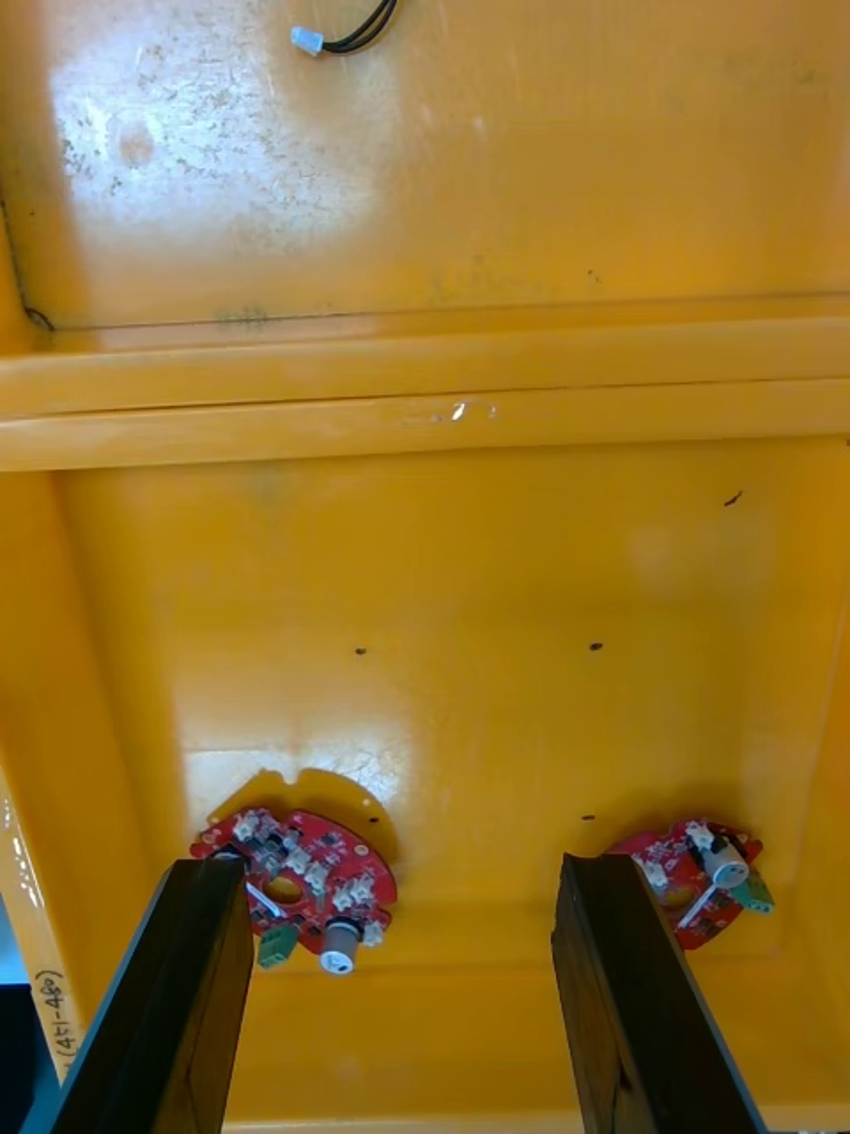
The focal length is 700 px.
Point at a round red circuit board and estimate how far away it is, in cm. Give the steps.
Location: (309, 872)
Edge pixels: (193, 844), (382, 905)
Size in pixels = sqrt((382 - 193)^2 + (905 - 844)^2) = 199 px
Physical size ≈ 8.8 cm
Depth = focal length * physical size / size in pixels = 700 * 8.8 / 199 = 31.0 cm
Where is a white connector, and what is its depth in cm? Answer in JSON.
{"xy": [309, 41], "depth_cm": 20.6}
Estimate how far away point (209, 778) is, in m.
0.303
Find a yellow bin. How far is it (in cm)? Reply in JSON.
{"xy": [470, 357], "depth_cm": 18.0}
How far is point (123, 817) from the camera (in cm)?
29.9
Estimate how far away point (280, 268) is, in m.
0.233
